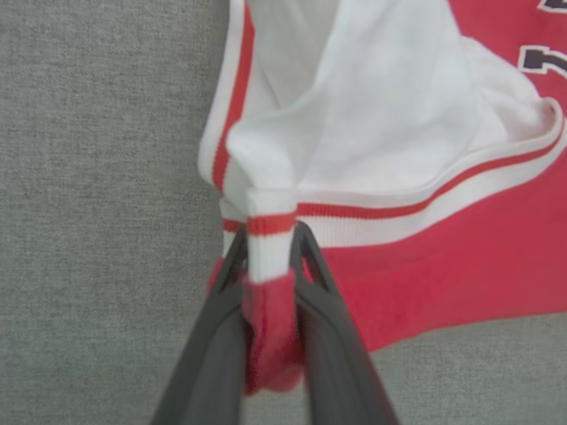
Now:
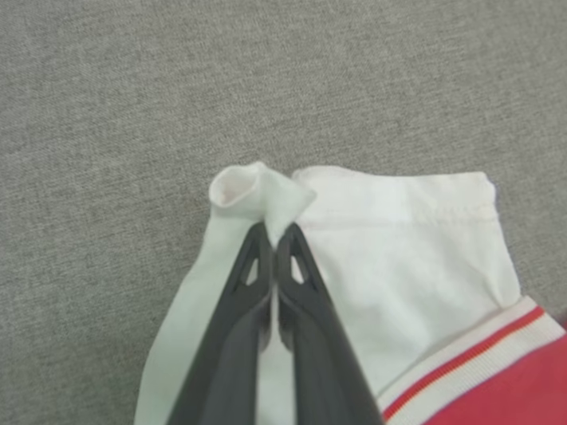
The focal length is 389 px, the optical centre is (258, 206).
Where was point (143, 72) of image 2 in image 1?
out of view
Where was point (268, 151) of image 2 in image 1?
out of view
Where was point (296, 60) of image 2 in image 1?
out of view
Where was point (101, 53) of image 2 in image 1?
out of view
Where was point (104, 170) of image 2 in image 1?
out of view
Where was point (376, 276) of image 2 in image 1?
out of view
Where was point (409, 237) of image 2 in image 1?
out of view
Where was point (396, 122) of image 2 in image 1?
out of view
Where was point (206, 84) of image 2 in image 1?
out of view
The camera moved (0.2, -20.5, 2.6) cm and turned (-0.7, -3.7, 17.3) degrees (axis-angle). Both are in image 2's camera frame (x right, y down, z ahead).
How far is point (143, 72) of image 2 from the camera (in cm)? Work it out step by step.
Match in image 1: out of view, so can't triangulate
Depth ≈ 14.5 cm
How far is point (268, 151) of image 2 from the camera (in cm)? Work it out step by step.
Match in image 1: out of view, so can't triangulate
Depth ≈ 14.3 cm
